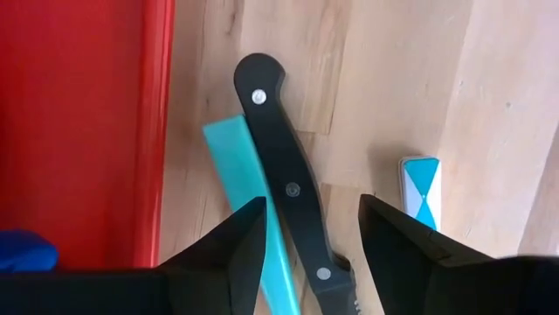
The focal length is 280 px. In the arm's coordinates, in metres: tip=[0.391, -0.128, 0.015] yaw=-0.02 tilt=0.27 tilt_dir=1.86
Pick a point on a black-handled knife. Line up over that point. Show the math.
Black-handled knife: pixel (287, 187)
Going straight down, the gripper lands at: (311, 200)
Offset right in the image ≈ -0.010 m
Offset up in the image ≈ 0.005 m
Image right, in the arm's axes = (cos(yaw), sin(yaw)) = (cos(-0.02), sin(-0.02)) = (1.000, -0.020)
Image up, in the arm's axes = (-sin(yaw), cos(yaw)) = (0.020, 1.000)
Move = offset right * image right + offset up * image up = -0.010 * (1.000, -0.020) + 0.005 * (0.020, 1.000) = (-0.010, 0.005) m
Goal = tip + move = (0.391, -0.128) + (-0.010, 0.005) = (0.381, -0.123) m
Length of the move = sqrt((-0.010)^2 + 0.005^2) = 0.011 m
Lined up before the move (within 0.02 m)? 0.011 < 0.02, so yes
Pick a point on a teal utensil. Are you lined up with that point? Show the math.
Teal utensil: pixel (249, 187)
Going straight down, the gripper lands at: (311, 200)
Offset right in the image ≈ -0.026 m
Offset up in the image ≈ 0.004 m
Image right, in the arm's axes = (cos(yaw), sin(yaw)) = (cos(-0.02), sin(-0.02)) = (1.000, -0.020)
Image up, in the arm's axes = (-sin(yaw), cos(yaw)) = (0.020, 1.000)
Move = offset right * image right + offset up * image up = -0.026 * (1.000, -0.020) + 0.004 * (0.020, 1.000) = (-0.026, 0.005) m
Goal = tip + move = (0.391, -0.128) + (-0.026, 0.005) = (0.365, -0.123) m
Length of the move = sqrt((-0.026)^2 + 0.005^2) = 0.026 m
Lined up (within 0.02 m)? 0.026 >= 0.02, so no
